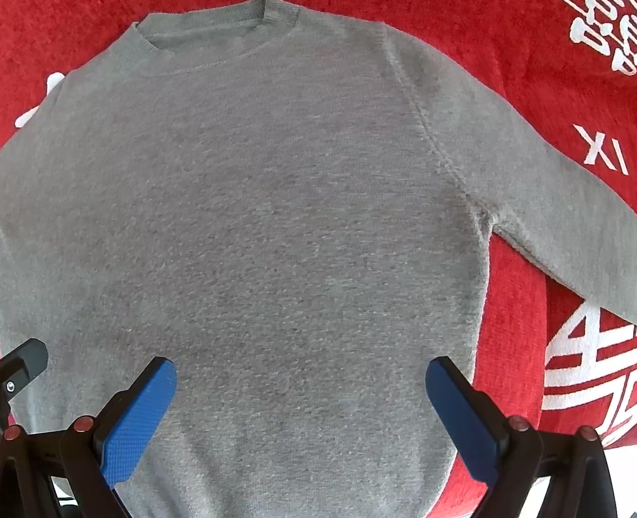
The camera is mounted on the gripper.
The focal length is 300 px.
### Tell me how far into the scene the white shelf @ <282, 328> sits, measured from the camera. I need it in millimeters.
white shelf not found

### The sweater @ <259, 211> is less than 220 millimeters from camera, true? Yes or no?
yes

